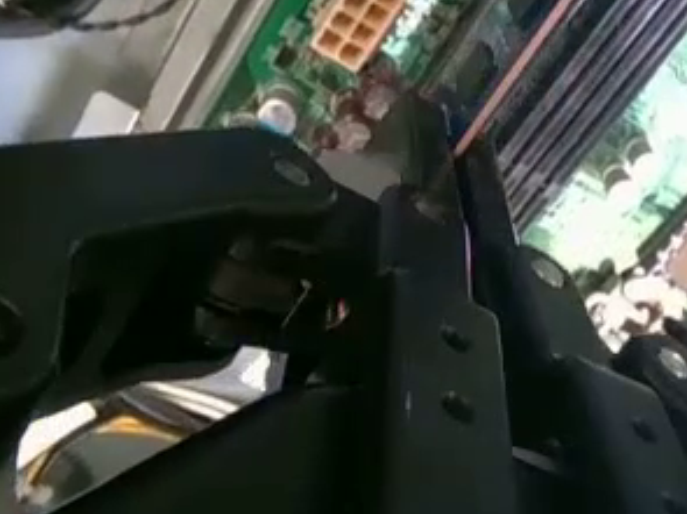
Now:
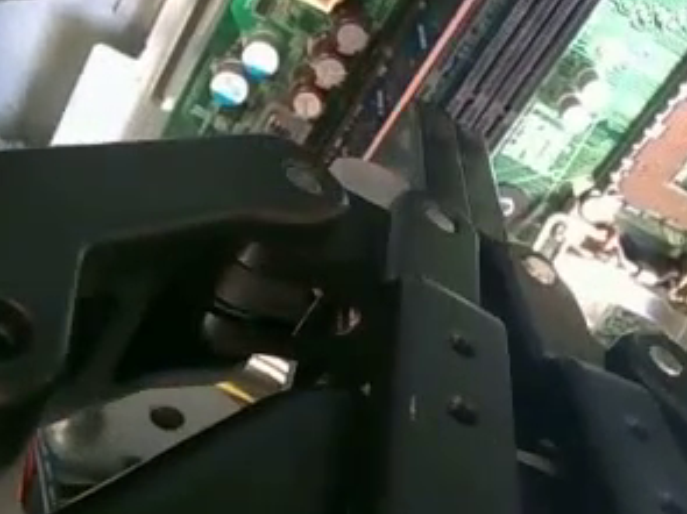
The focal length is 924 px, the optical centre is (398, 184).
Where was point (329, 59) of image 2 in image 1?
[354, 122]
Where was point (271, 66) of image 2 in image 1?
[289, 125]
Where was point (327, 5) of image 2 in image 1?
[354, 64]
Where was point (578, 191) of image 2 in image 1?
[620, 269]
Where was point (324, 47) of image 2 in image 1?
[349, 108]
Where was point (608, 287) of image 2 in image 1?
hidden
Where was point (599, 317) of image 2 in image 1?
hidden
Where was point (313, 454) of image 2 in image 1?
on the gripper
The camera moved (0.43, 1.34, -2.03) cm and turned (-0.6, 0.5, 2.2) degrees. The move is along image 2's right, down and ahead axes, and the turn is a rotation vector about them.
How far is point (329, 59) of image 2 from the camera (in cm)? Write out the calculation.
In image 1: (354, 122)
Lens distortion: small
Without the rotation = (354, 122) rotated by (0.6, -0.5, -2.2) degrees = (343, 114)
Disparity in y = 114 - 59 = 55 px
Pixels from centre = 114 - 184 = -70 px
Depth = (focal length · move down - pixels from centre · move ahead) / disparity = (924 · 1.34 - (-70) · (-2.03)) / 55 = (1238.16 - 142.1) / 55 = 1096.06 / 55 = 19.9 cm
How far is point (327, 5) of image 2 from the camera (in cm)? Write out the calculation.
In image 1: (354, 64)
Lens distortion: small
Without the rotation = (354, 64) rotated by (0.6, -0.5, -2.2) degrees = (341, 56)
Disparity in y = 56 - 5 = 51 px
Pixels from centre = 56 - 184 = -128 px
Depth = (focal length · move down - pixels from centre · move ahead) / disparity = (924 · 1.34 - (-128) · (-2.03)) / 51 = (1238.16 - 259.84) / 51 = 978.32 / 51 = 19.2 cm
